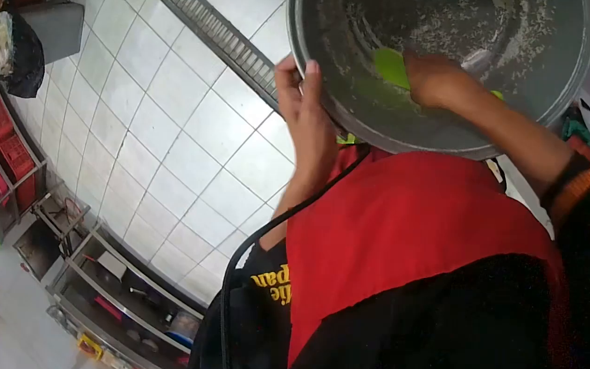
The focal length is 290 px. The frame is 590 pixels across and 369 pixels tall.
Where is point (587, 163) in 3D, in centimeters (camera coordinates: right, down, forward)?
(30.4, -1.0, 18.2)

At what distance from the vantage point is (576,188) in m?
0.16

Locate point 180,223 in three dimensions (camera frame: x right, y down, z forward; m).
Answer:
(-0.786, 0.277, 1.829)

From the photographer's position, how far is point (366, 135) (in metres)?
0.32

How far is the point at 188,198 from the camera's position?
5.582 ft

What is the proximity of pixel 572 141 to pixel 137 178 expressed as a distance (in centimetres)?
213.4

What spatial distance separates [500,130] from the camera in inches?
9.16

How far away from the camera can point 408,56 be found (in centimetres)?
33.6

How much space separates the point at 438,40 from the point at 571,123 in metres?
0.40

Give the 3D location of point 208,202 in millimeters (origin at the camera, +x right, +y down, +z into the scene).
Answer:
(-522, 117, 1675)

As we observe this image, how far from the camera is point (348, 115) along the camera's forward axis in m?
0.32

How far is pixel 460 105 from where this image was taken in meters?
0.26

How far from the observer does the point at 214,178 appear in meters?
1.56

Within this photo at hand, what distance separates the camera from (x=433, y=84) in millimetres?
272
